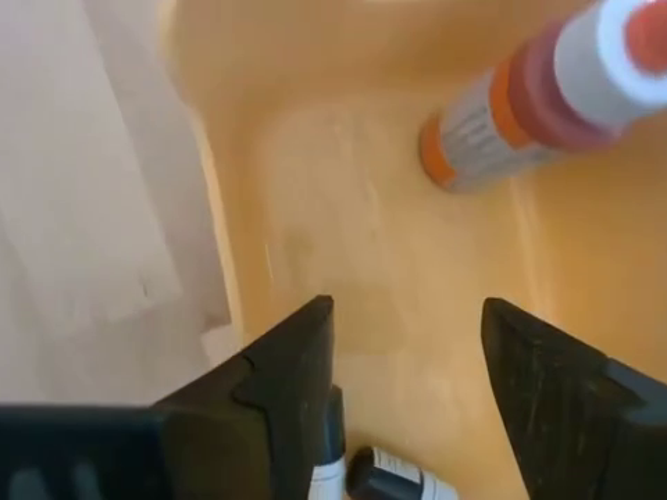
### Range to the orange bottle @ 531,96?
Around 11.2 cm

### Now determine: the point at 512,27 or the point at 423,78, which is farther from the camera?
The point at 423,78

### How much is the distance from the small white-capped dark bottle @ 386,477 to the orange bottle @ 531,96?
Around 13.6 cm

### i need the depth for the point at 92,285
Around 16.4 cm

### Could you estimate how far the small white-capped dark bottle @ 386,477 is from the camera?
Around 16.3 cm

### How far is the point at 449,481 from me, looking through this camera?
Around 18.0 cm

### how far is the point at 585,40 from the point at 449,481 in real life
Around 16.5 cm

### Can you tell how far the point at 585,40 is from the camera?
Around 9.6 cm

